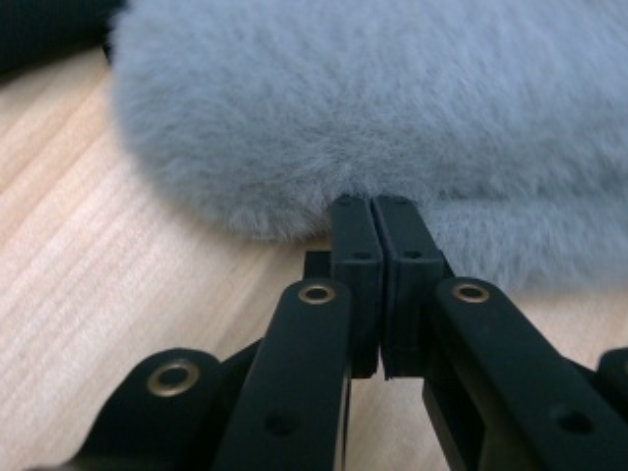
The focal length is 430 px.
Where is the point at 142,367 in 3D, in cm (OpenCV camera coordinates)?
(-2.5, 1.9, 6.3)

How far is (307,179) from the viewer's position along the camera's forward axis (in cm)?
9.9

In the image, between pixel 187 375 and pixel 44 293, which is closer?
pixel 187 375

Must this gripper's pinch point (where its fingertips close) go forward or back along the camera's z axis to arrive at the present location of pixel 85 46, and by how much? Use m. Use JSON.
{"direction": "forward", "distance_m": 0.022}

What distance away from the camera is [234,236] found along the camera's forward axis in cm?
11.1

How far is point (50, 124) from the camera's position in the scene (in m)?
0.12

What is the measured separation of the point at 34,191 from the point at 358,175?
0.286 feet

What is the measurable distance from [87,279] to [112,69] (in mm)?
63

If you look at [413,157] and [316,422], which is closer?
[316,422]

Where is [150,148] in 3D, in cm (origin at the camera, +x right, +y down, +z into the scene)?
(-3.9, -2.1, 10.4)

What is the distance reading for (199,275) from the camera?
113 mm

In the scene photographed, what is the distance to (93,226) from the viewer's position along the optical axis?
0.12 metres

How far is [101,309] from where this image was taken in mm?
109

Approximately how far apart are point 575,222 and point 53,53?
0.508ft

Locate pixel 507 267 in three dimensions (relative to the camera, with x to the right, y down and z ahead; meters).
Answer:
(0.046, 0.008, 0.099)

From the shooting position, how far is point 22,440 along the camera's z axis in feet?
0.32

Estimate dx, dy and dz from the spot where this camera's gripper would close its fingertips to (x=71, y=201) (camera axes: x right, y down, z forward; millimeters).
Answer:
(-82, -16, 6)

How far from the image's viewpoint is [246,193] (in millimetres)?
100

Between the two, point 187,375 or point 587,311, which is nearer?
point 187,375

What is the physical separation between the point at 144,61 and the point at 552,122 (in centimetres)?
10.4

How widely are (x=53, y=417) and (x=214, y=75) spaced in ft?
0.29

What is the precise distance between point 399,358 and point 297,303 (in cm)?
2.4

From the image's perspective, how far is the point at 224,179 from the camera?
100 mm

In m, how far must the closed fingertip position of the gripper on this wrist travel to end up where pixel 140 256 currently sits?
0.06

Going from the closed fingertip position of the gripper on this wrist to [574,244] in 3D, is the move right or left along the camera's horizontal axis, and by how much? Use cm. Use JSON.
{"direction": "right", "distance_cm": 4.6}
